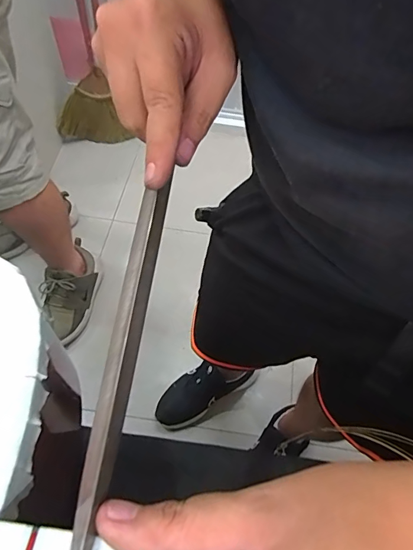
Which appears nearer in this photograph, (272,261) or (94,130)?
(272,261)

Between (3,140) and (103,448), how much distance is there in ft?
2.50

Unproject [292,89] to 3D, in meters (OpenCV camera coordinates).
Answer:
(0.042, -0.090, 0.205)

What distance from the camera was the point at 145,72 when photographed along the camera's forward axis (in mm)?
220

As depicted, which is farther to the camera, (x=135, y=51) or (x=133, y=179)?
(x=133, y=179)

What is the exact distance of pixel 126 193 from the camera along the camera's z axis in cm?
145.0

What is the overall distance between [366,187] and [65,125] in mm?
1496

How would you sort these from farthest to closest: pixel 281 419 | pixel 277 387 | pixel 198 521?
1. pixel 277 387
2. pixel 281 419
3. pixel 198 521

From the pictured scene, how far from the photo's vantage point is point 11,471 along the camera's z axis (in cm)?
16.3

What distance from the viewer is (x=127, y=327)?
18.0 cm

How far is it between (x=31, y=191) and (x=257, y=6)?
2.512ft

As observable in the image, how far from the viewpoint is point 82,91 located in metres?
1.42

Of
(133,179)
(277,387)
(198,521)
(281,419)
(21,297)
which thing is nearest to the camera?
(198,521)

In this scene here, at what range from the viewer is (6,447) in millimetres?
167

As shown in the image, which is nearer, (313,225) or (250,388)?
(313,225)

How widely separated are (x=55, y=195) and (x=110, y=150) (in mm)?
653

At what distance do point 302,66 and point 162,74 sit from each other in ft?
0.23

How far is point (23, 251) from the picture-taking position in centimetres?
127.1

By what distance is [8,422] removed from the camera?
0.568 ft

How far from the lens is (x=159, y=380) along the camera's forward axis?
1.06 meters

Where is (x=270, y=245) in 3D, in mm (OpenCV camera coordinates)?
(60, -27, 386)

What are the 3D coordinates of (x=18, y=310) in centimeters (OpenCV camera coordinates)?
(-9.0, 1.7, 20.3)

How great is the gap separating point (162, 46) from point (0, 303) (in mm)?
150
